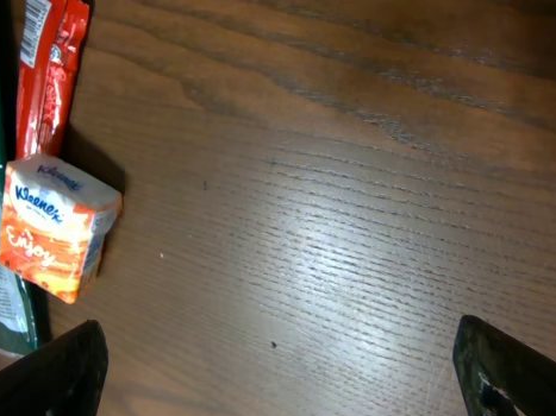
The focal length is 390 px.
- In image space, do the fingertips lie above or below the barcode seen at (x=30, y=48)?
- below
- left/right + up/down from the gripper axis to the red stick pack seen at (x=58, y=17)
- left 0.102 meters and up 0.080 meters
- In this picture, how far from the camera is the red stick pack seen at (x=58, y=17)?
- 0.180 meters
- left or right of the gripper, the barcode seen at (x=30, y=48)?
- left
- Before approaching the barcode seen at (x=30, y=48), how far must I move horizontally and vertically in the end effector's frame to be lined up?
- left 0.120 meters and up 0.067 meters
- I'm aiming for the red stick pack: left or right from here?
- left
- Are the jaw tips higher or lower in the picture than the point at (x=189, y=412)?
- higher
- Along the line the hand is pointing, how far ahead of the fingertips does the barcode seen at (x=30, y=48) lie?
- 0.132 meters
